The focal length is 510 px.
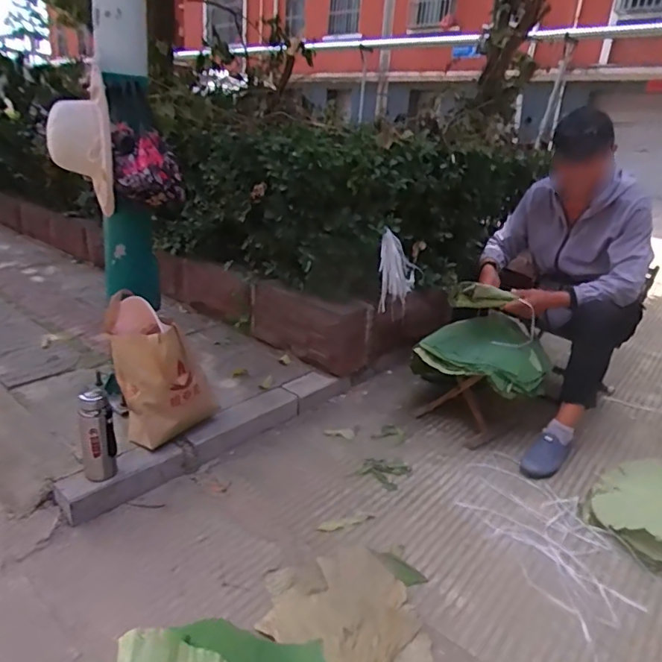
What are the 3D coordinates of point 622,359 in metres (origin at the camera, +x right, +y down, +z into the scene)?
(1.428, 0.141, 2.500)

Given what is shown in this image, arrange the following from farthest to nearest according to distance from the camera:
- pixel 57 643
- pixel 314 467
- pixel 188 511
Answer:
pixel 314 467 > pixel 188 511 > pixel 57 643

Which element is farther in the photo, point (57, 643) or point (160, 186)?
point (160, 186)

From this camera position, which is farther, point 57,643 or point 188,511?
point 188,511

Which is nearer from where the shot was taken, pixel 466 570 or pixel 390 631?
pixel 390 631

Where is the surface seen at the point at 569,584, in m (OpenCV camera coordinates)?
(0.578, 0.616, 1.237)

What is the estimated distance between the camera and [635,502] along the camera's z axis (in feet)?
4.82

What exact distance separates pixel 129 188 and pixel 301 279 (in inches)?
34.01

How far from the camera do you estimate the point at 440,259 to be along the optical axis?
7.802 ft

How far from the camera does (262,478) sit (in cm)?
154.0

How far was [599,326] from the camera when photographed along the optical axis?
1.68 meters

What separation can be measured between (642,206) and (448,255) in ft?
2.90

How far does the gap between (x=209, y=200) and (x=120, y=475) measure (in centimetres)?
141.7

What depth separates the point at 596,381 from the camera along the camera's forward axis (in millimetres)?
1685

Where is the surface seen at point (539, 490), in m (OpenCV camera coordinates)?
(0.649, 0.498, 1.587)

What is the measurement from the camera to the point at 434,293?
237.1 centimetres

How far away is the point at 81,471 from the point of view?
4.652ft

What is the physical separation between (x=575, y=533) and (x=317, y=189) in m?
1.39

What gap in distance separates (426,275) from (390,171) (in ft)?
2.00

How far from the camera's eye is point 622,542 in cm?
135.5

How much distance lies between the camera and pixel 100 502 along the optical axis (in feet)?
4.53

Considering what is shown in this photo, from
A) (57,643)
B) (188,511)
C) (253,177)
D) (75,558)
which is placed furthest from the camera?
(253,177)

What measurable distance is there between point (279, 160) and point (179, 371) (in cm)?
92.5
